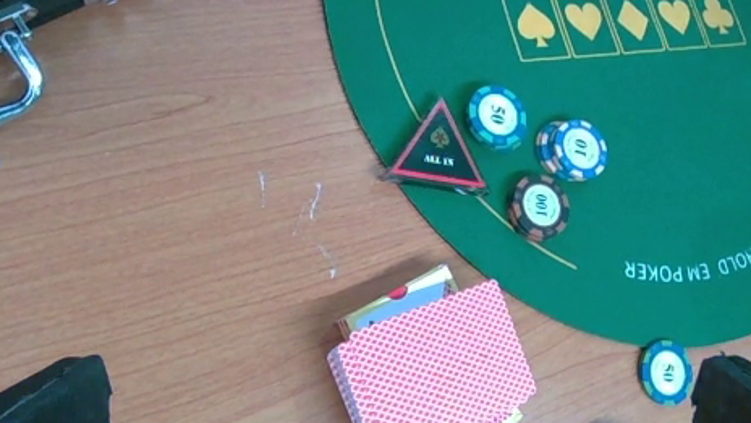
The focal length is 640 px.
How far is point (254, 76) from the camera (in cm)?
36.5
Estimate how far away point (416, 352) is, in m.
0.315
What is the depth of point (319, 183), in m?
0.360
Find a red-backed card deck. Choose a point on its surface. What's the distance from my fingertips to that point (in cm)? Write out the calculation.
Where the fingertips would meet: at (401, 396), depth ~ 9.5 cm
Red-backed card deck: at (432, 380), depth ~ 31.4 cm
Ahead = object depth - fingertip depth = 31.4 - 9.5 = 21.9 cm
Right of the fingertips ~ 1.7 cm
Down from the fingertips ~ 7.1 cm
Straight-line distance = sqrt(ahead**2 + right**2 + down**2) = sqrt(21.9**2 + 1.7**2 + 7.1**2) = 23.1 cm
